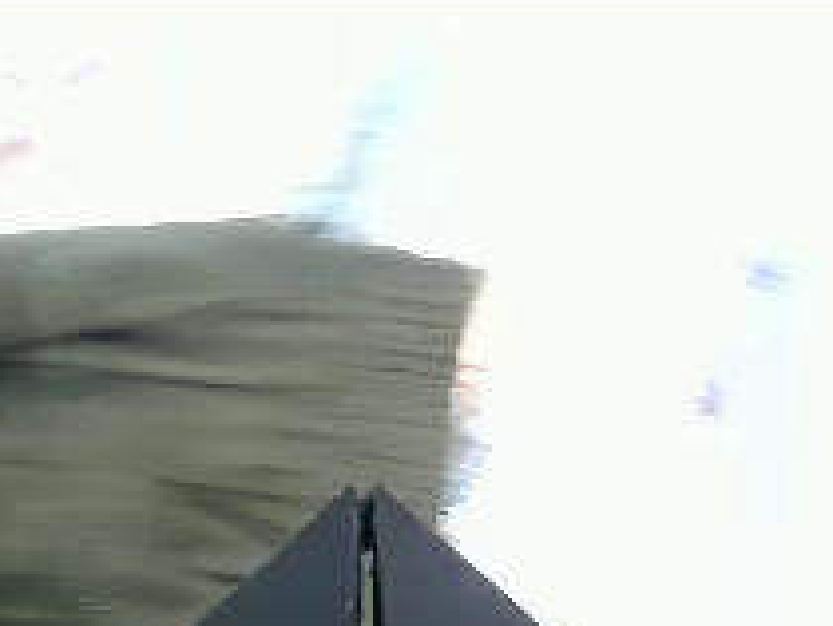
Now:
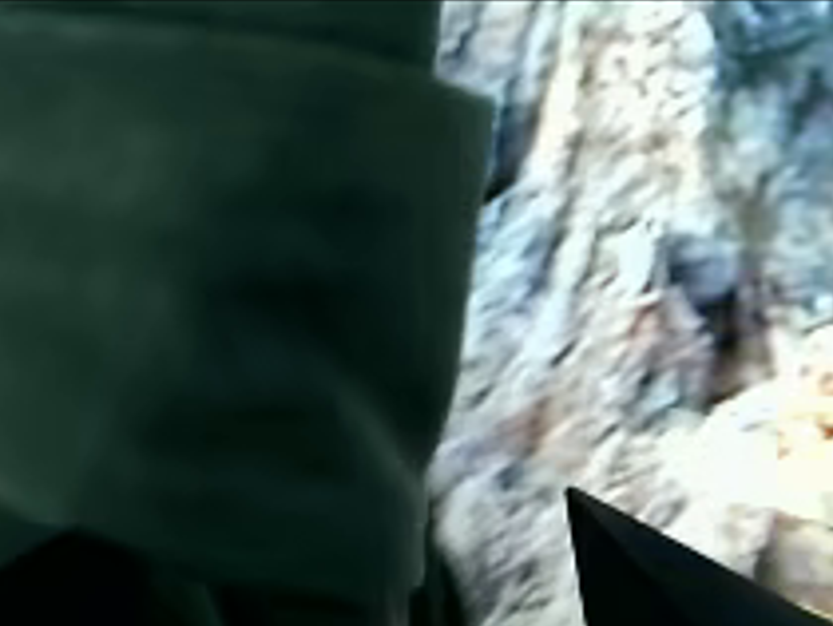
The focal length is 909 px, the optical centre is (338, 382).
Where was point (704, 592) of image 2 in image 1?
on the gripper
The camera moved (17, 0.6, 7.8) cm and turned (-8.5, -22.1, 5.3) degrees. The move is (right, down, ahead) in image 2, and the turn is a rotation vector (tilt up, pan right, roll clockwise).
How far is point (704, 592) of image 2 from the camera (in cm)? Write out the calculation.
Match in image 1: it moves with the camera, so can't triangulate
Depth by eye: about 14.4 cm
